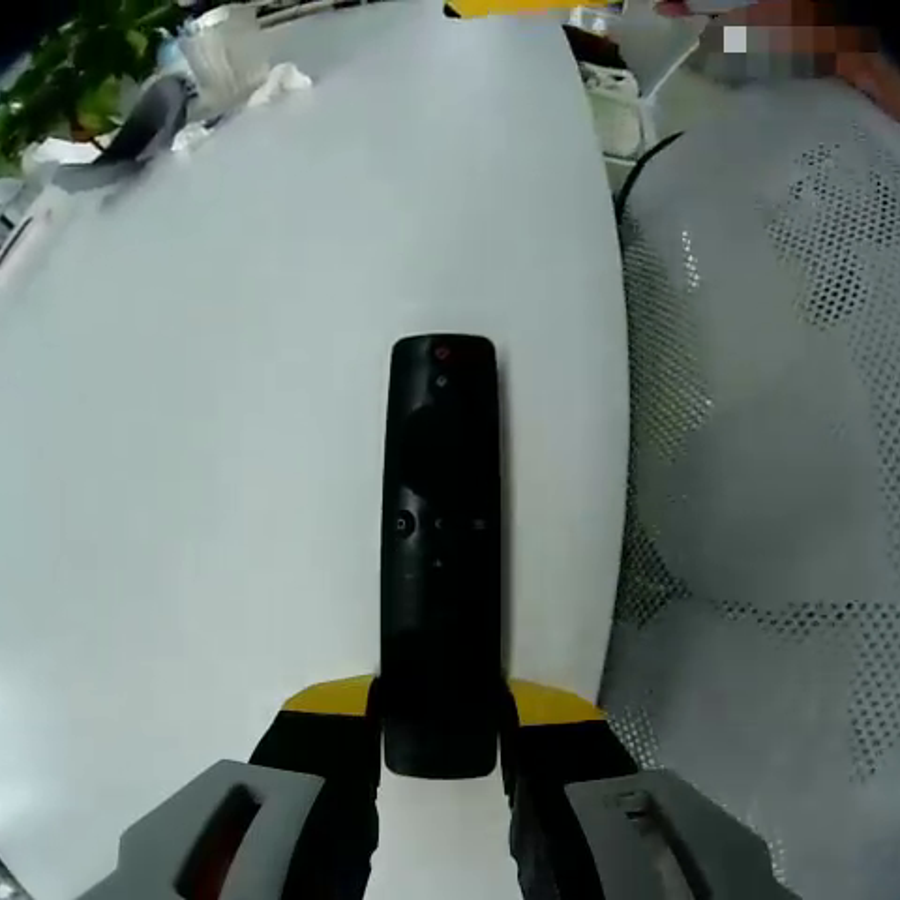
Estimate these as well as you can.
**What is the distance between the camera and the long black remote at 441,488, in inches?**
4.4 inches

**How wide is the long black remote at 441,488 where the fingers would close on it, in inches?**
1.3 inches

